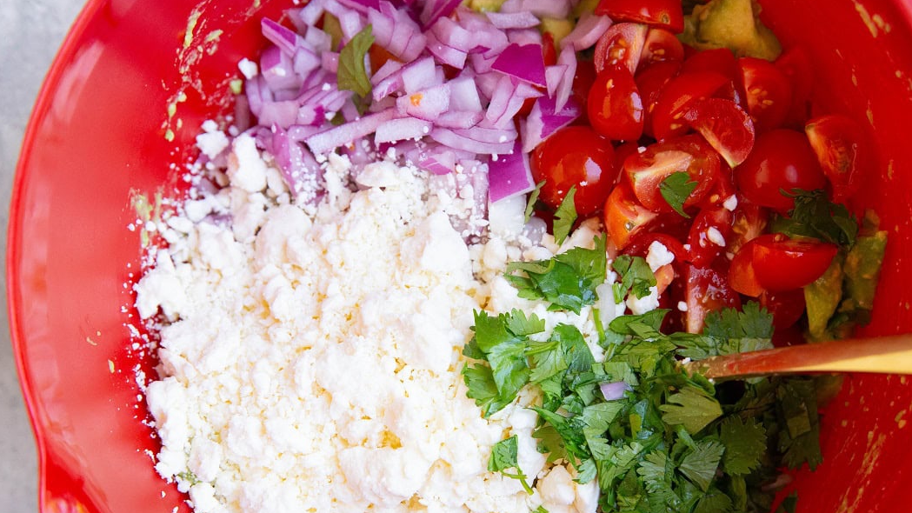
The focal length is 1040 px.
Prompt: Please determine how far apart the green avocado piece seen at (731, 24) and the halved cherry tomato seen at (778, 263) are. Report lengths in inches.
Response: Roughly 2.8 in.

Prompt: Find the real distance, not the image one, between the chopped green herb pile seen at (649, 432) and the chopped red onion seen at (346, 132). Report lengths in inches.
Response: Roughly 4.7 in.

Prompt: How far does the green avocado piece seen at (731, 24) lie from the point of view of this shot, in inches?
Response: Roughly 11.4 in.

